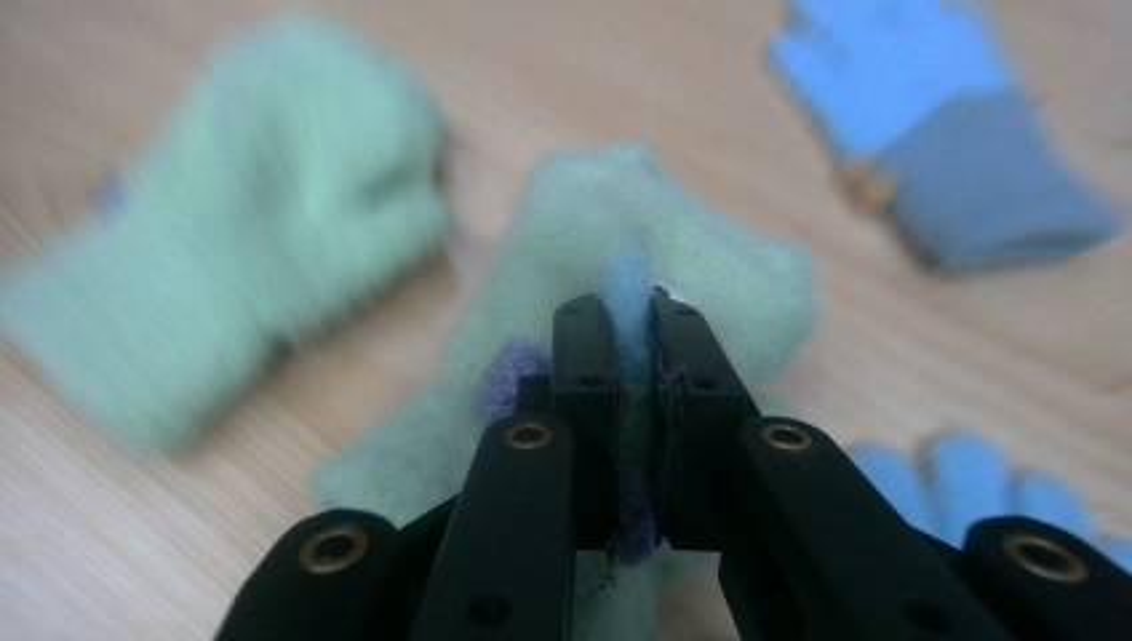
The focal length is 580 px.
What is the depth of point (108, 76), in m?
0.174
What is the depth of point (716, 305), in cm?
11.4
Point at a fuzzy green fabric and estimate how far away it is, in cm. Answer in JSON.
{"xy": [732, 263], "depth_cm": 11.7}
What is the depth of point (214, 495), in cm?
12.6
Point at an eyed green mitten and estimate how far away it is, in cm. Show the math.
Position in the image: (276, 217)
Edge pixels: (75, 403), (406, 72)
Apparent size = sqrt((406 - 75)**2 + (403 - 72)**2) = 468 px
Real size ~ 10.5 cm
Distance = focal length * real size / apparent size = 580 * 10.5 / 468 = 13.0 cm
